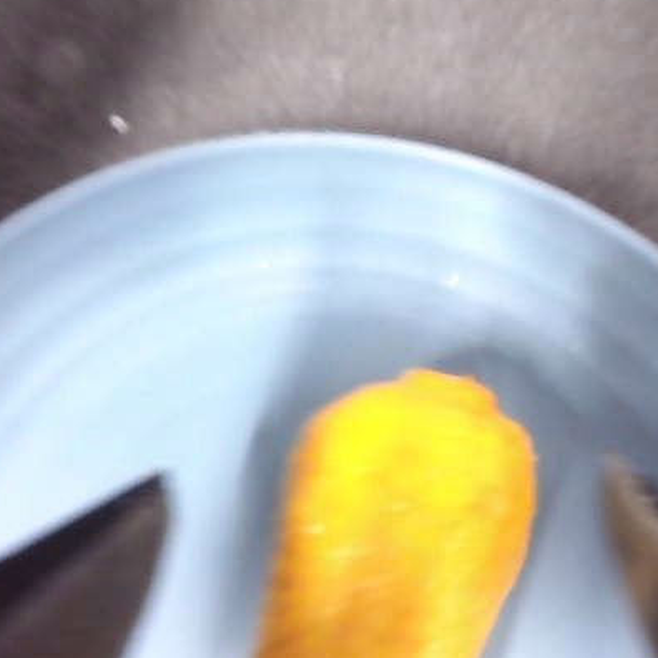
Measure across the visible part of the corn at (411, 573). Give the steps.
True size ~ 3.7 cm
Edges: (276, 545), (507, 593)
Apparent size = sqrt((507 - 276)**2 + (593 - 545)**2) = 236 px
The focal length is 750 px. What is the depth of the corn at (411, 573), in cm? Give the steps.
Distance = focal length * true size / apparent size = 750 * 3.7 / 236 = 11.8 cm
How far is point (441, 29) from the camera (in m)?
0.16
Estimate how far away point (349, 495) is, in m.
0.11
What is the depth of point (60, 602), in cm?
9.2
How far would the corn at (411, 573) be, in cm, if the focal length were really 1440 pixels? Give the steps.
Distance = focal length * true size / apparent size = 1440 * 3.7 / 236 = 22.6 cm
